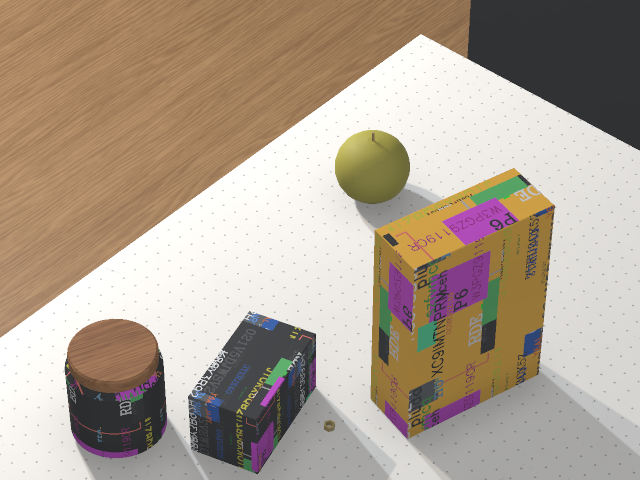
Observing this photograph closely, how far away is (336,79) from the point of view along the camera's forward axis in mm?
3532

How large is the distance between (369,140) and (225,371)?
0.349 meters

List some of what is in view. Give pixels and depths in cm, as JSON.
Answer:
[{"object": "box", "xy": [252, 392], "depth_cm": 205.0}]

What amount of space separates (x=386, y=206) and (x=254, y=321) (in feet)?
0.916

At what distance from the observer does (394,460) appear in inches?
82.18

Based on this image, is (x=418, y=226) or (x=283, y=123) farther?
(x=283, y=123)

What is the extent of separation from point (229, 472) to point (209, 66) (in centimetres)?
155.6

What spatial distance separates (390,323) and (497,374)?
0.141 metres

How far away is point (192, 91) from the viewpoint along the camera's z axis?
11.517 ft

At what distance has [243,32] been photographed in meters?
3.617

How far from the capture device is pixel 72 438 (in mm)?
2106

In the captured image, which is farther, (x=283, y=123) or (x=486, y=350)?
(x=283, y=123)

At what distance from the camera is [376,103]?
2.458 metres

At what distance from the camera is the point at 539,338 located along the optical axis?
2.130m

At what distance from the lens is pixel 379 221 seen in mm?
2321

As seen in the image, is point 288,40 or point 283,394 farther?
point 288,40

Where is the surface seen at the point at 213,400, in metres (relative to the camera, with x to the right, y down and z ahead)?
(-0.095, 0.142, 2.043)

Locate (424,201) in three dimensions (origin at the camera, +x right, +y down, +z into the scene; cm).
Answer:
(10.6, -3.9, 234.4)
